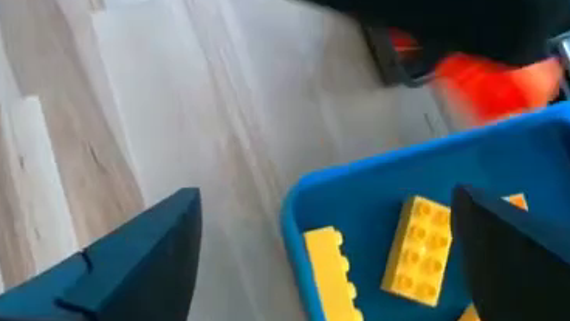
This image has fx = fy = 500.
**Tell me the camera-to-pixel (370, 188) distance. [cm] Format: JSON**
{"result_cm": 35.3}

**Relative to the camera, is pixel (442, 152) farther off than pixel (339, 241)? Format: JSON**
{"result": true}

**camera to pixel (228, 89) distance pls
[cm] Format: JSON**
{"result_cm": 34.3}

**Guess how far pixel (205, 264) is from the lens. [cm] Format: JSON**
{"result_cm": 31.9}

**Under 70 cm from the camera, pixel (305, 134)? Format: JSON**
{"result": true}

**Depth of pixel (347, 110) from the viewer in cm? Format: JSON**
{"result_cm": 36.1}

